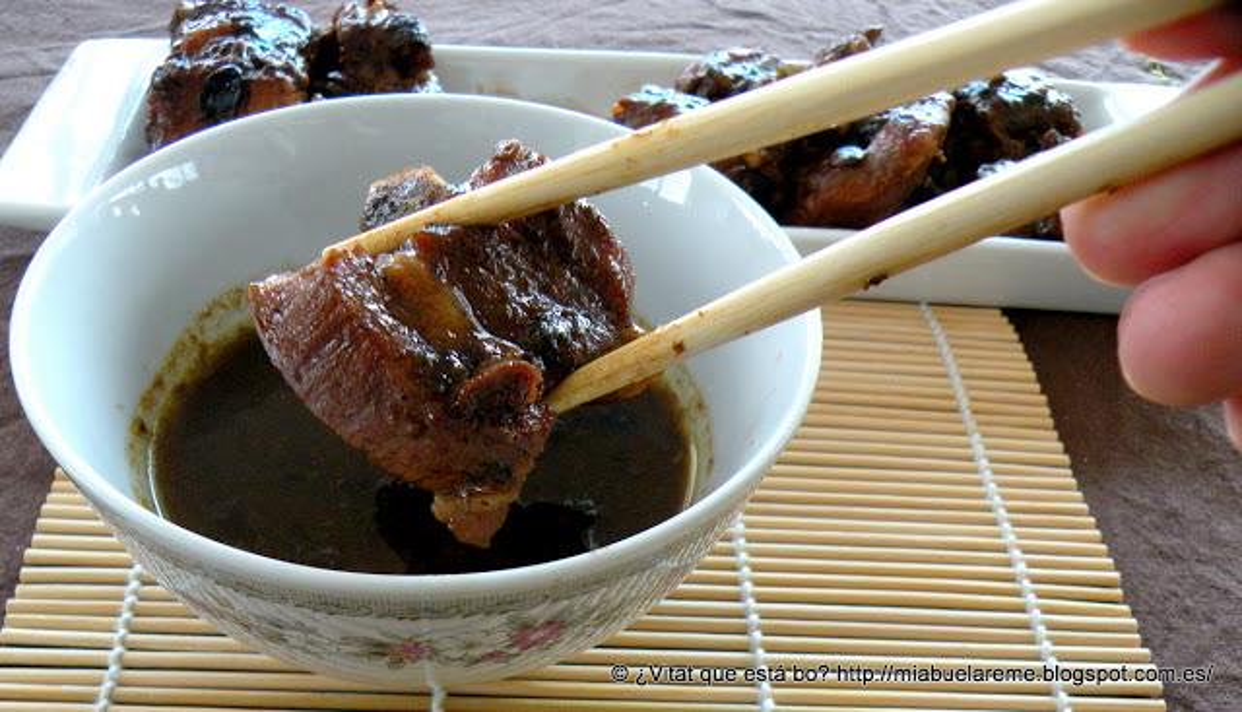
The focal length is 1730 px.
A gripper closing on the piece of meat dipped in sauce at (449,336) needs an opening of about five centimetres.
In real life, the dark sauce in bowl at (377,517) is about eight centimetres long.
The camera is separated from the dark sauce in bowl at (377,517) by twenty-five centimetres.
